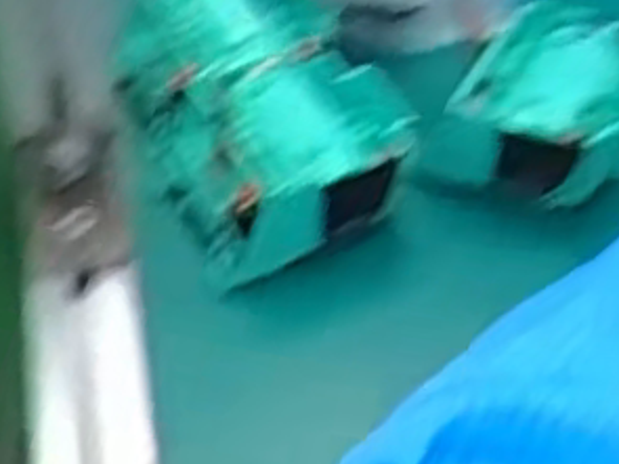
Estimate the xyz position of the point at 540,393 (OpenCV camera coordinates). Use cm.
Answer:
(5.9, 4.2, 36.1)

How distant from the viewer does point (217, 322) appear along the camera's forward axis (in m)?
0.48

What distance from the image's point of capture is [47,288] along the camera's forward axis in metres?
0.49

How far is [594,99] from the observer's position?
1.663 ft

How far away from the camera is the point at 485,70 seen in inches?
20.75

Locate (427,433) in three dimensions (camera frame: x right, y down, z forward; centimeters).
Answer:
(3.0, 5.2, 35.9)

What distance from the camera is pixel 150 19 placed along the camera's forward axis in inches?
22.11

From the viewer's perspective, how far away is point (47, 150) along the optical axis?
1.636ft

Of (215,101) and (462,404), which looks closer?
(462,404)

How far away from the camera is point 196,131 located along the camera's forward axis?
50.9 centimetres

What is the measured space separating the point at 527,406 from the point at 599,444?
2.0 cm

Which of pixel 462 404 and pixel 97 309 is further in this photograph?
pixel 97 309

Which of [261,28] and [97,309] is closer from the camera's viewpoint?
[97,309]

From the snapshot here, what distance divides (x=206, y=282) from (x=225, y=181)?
0.04 m

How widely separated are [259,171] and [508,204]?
0.324ft

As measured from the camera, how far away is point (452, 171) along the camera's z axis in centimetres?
51.5

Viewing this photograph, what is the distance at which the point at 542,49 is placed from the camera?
530mm

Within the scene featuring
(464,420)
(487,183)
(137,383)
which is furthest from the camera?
(487,183)

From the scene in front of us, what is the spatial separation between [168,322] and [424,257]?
0.10 m

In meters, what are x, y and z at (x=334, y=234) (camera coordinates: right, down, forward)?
(0.009, 0.001, 0.488)

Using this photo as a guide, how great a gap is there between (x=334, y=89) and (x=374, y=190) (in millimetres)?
49

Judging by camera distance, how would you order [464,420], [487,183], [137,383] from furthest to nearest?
[487,183] → [137,383] → [464,420]

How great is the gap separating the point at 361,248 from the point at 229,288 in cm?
5.1
